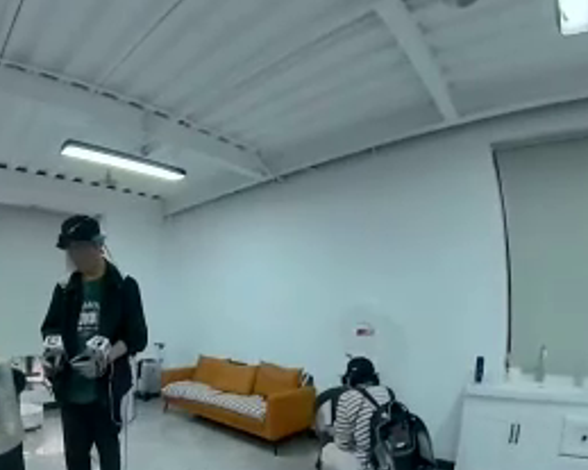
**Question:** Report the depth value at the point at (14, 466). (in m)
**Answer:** The point at (14, 466) lies at roughly 0.70 m from the camera.

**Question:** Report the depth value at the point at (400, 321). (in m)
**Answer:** The point at (400, 321) lies at roughly 2.79 m from the camera.

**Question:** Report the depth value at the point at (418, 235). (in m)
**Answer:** The point at (418, 235) lies at roughly 2.87 m from the camera.

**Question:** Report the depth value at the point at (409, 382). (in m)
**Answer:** The point at (409, 382) lies at roughly 2.63 m from the camera.

